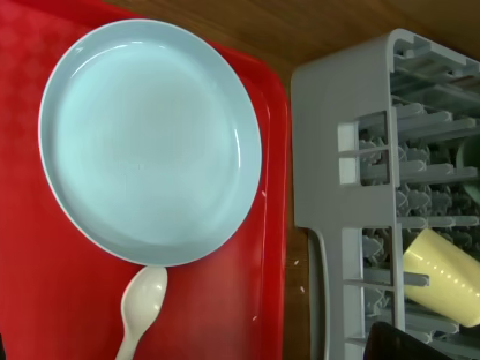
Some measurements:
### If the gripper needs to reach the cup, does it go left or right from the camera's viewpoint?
Right

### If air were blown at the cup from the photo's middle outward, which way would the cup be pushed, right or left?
Right

